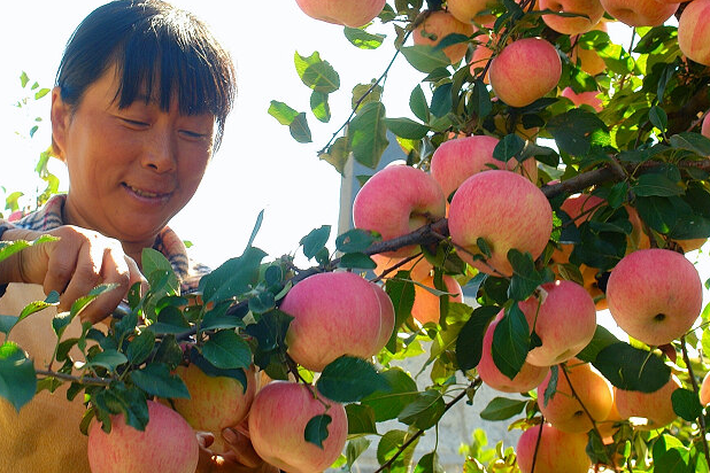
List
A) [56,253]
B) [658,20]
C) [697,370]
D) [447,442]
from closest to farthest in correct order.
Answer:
[56,253] → [658,20] → [697,370] → [447,442]

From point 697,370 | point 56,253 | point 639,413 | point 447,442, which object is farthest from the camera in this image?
point 447,442

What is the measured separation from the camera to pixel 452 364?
1.30 meters

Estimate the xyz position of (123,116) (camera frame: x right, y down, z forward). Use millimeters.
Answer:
(-398, -206, 1405)

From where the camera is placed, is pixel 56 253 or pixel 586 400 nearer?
pixel 56 253

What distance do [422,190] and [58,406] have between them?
2.24ft

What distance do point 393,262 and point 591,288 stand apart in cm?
28

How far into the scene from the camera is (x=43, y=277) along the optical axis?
93 centimetres

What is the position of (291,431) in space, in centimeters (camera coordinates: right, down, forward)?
(-6, 19, 84)

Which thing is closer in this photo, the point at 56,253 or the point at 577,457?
the point at 56,253

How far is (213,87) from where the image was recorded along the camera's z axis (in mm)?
1512

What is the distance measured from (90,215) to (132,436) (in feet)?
2.49

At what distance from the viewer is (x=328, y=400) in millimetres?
858

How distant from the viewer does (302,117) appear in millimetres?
1050

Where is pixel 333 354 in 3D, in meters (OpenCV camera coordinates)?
(-0.02, 0.12, 0.85)

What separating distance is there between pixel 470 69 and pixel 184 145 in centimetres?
54

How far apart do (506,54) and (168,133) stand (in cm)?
63

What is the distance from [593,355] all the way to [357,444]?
394 mm

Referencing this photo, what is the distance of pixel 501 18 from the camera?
1066mm

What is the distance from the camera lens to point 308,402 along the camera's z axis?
85 centimetres

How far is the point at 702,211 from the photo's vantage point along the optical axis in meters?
1.04

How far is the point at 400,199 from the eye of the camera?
958 mm
